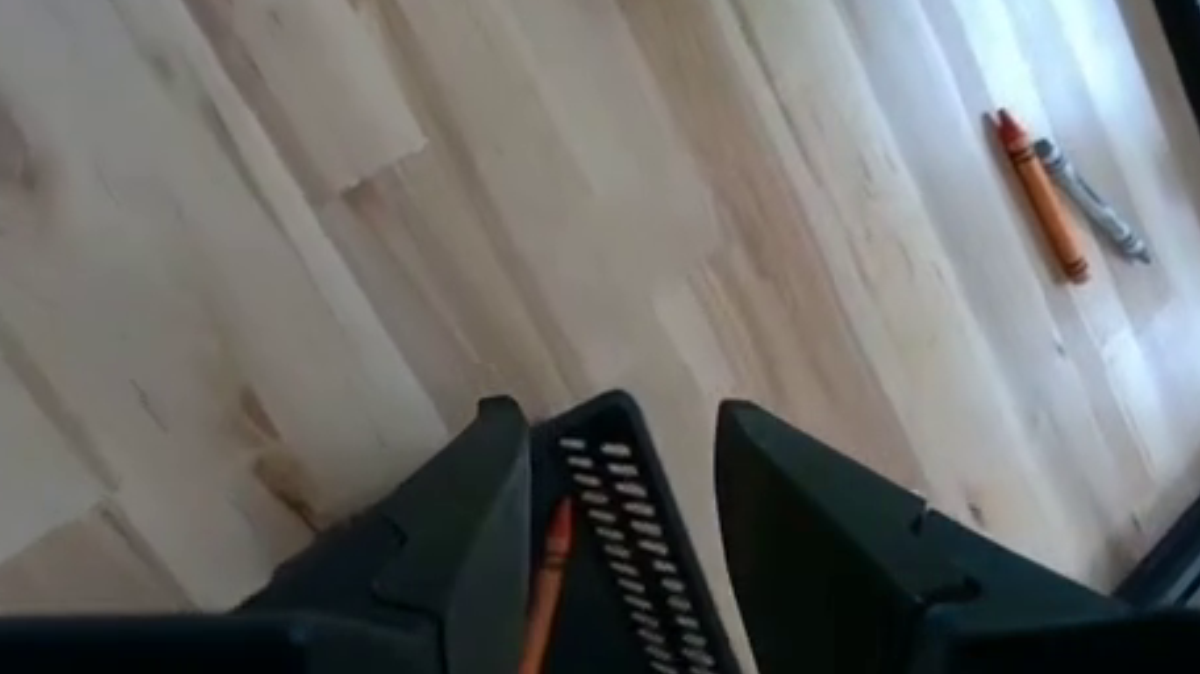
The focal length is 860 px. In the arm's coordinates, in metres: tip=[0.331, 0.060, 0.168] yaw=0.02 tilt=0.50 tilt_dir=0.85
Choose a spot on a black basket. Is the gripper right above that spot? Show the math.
Black basket: at (638, 583)
Spot straight below the gripper: (397, 346)
Error right in the picture ≈ 0.077 m
Error up in the picture ≈ -0.081 m
Picture right, in the arm's axes = (cos(yaw), sin(yaw)) = (cos(0.02), sin(0.02)) = (1.000, 0.020)
Picture up, in the arm's axes = (-sin(yaw), cos(yaw)) = (-0.020, 1.000)
Move = error right · picture right + error up · picture up = 0.077 · (1.000, 0.020) + (-0.081) · (-0.020, 1.000) = (0.079, -0.079) m
Target = tip + move = (0.331, 0.060) + (0.079, -0.079) = (0.410, -0.019) m
Length of the move = √(0.079² + (-0.079)²) = 0.112 m
Lined up (within 0.02 m)? 0.112 ≥ 0.02, so no
